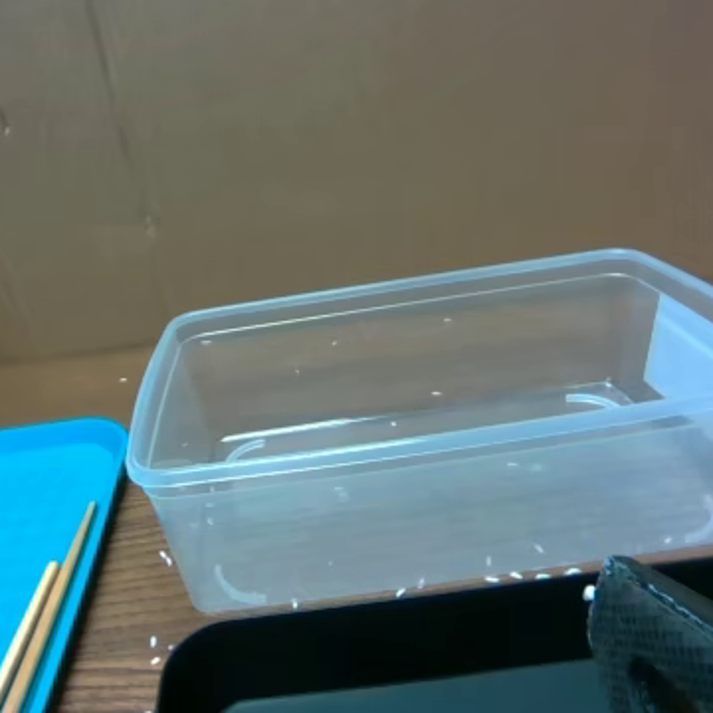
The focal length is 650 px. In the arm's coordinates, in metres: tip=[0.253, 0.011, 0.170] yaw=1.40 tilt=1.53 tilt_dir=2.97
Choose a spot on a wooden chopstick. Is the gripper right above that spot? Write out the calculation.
Wooden chopstick: at (56, 597)
Spot straight below the gripper: below the image
Error right in the image ≈ -0.149 m
Error up in the image ≈ 0.179 m
Image right, in the arm's axes = (cos(yaw), sin(yaw)) = (cos(1.40), sin(1.40)) = (0.170, 0.985)
Image up, in the arm's axes = (-sin(yaw), cos(yaw)) = (-0.985, 0.170)
Move = error right · image right + error up · image up = -0.149 · (0.170, 0.985) + 0.179 · (-0.985, 0.170) = (-0.202, -0.116) m
New position = tip + move = (0.253, 0.011) + (-0.202, -0.116) = (0.051, -0.105) m
Length of the move = √((-0.202)² + (-0.116)²) = 0.233 m
Lined up (within 0.02 m)? 0.233 ≥ 0.02, so no
